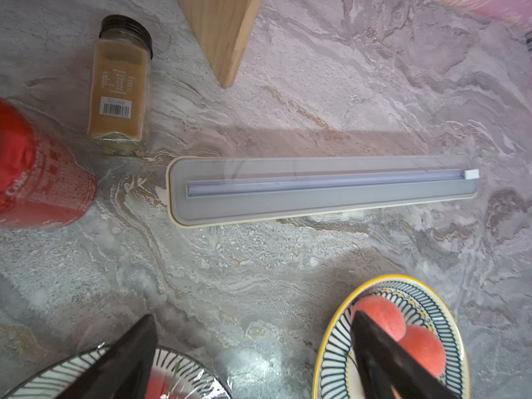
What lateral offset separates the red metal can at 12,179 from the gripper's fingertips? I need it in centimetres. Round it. 11 centimetres left.
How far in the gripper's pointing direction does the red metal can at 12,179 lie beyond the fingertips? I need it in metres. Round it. Around 0.04 metres.
